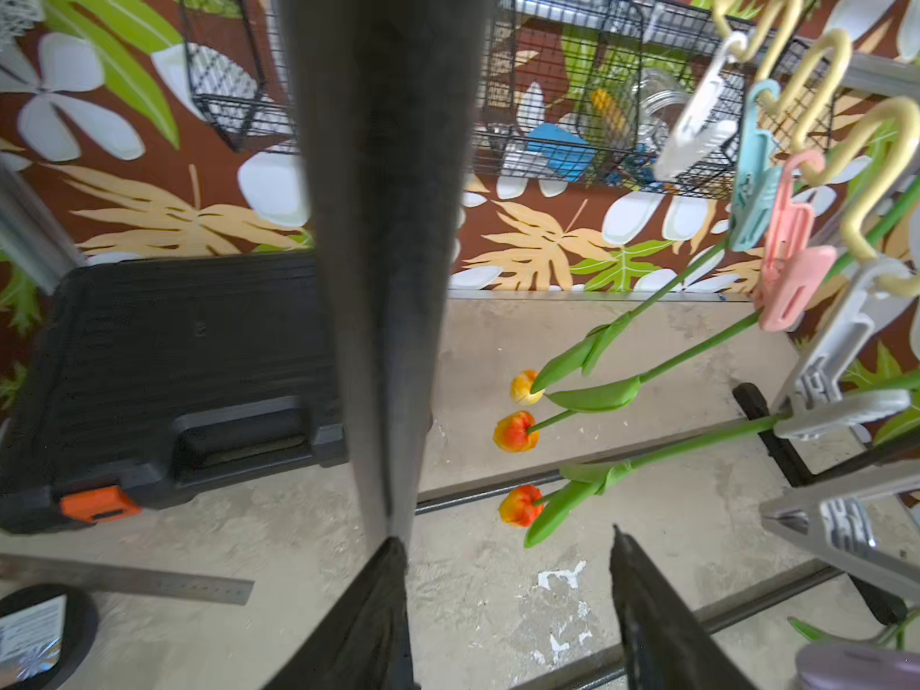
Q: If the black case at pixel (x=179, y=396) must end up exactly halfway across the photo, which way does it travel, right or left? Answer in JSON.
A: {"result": "right"}
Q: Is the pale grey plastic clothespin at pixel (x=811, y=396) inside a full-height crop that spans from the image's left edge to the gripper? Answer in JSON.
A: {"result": "no"}
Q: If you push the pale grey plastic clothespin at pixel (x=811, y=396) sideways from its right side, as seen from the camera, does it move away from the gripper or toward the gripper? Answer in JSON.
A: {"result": "toward the gripper"}
